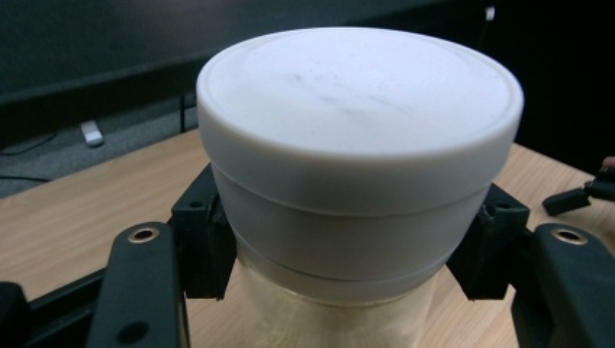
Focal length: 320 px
How far apart, point to point, are the surface at 553,239 and the jar near 358,145? Answer in centimetres.
Answer: Around 5.3 centimeters.
Is the surface at 285,64 nearer than 11 centimeters to the camera or not? Reply YES or NO.
Answer: YES.
Of the two, the surface at 87,218 and the surface at 228,103, which is closest to the camera?
Answer: The surface at 228,103.
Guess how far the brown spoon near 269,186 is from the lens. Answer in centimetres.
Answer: Brown spoon not visible.
